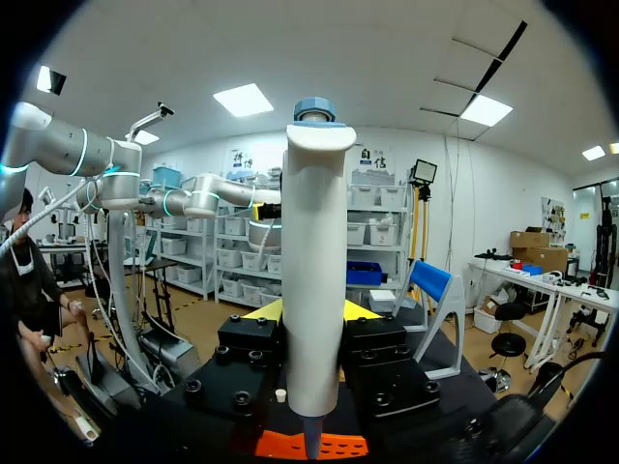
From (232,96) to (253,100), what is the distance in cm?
27.1

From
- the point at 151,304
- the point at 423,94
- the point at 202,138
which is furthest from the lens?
the point at 202,138

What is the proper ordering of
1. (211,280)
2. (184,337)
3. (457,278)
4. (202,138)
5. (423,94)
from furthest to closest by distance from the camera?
(202,138) > (211,280) > (423,94) > (184,337) > (457,278)

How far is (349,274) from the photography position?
2.08 meters

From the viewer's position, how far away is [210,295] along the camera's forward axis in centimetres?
271.3

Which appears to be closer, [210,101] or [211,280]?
[210,101]

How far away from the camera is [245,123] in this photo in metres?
2.73

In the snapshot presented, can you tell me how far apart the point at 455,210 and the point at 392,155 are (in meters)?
1.21

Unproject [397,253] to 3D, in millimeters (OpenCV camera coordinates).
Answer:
(1107, 363, 2504)

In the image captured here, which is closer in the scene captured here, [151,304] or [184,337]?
[184,337]

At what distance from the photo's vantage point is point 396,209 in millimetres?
2073

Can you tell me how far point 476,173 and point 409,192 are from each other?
61.00 inches

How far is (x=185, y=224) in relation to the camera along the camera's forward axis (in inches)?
114.68

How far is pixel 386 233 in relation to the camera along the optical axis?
6.631 feet

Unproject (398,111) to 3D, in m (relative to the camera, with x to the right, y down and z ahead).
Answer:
(1.096, -1.469, 2.159)

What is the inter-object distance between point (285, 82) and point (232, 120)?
1211 mm

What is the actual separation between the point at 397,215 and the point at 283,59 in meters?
2.21

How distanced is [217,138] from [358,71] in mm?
2740

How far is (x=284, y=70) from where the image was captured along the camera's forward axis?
1582mm

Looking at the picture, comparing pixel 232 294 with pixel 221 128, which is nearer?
pixel 232 294

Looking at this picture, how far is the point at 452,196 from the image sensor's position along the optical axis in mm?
2411

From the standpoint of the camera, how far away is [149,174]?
358.0cm

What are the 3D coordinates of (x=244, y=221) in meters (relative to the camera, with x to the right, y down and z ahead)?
(-0.880, -0.054, 2.492)
